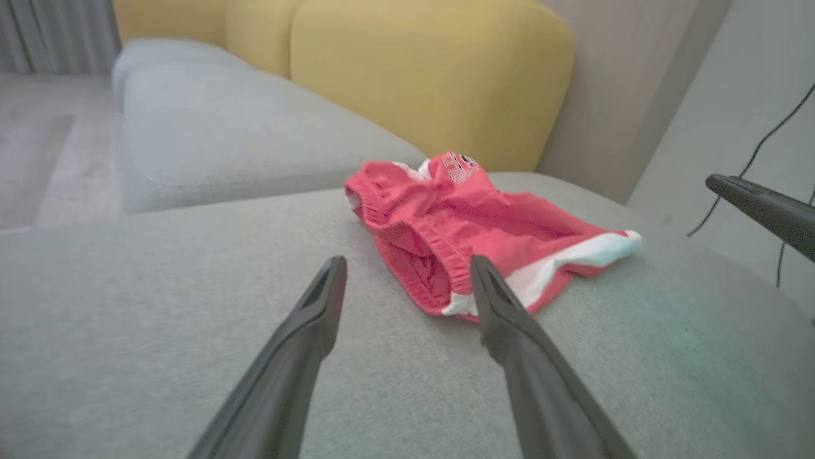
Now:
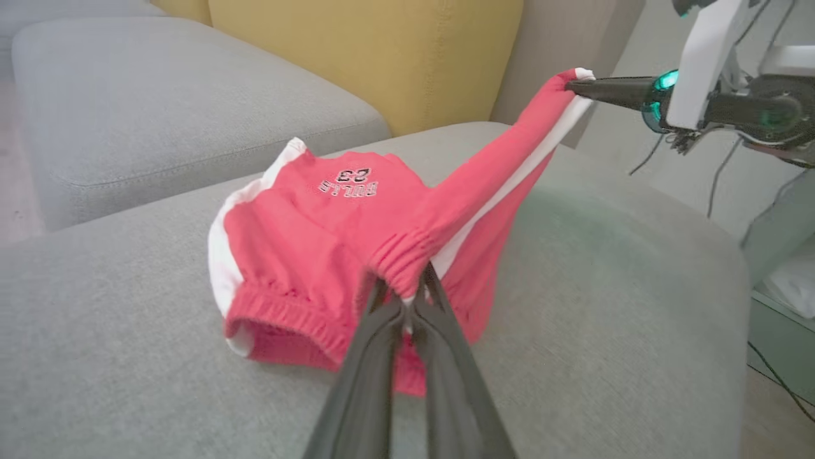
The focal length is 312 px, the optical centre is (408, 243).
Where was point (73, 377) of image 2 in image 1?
[128, 323]
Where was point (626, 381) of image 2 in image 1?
[680, 425]
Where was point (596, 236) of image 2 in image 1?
[646, 280]
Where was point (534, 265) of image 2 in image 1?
[577, 295]
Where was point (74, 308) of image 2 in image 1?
[142, 270]
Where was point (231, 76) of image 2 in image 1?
[303, 116]
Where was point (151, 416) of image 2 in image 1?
[189, 367]
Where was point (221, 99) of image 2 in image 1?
[292, 132]
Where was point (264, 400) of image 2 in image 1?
hidden
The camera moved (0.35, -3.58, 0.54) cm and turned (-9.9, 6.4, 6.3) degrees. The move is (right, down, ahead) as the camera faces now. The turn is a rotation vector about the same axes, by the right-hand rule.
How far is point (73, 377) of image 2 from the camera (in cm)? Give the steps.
Match in image 1: (128, 323)
Lens distortion: too large to triangulate
Estimated depth ≈ 15.5 cm
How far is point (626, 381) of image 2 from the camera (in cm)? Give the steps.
Match in image 1: (680, 425)
Lens distortion: too large to triangulate
Estimated depth ≈ 21.2 cm
